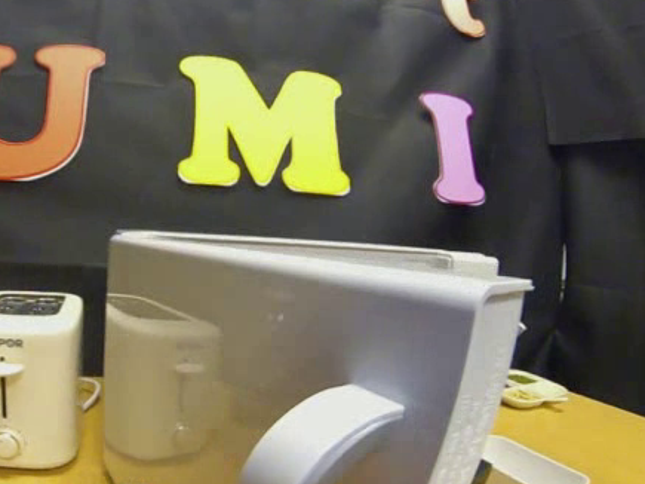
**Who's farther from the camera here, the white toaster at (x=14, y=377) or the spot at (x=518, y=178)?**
The spot at (x=518, y=178)

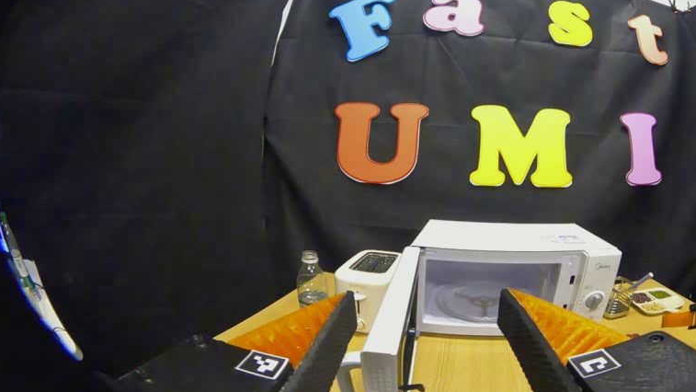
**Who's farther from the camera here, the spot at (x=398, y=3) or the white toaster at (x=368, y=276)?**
The spot at (x=398, y=3)

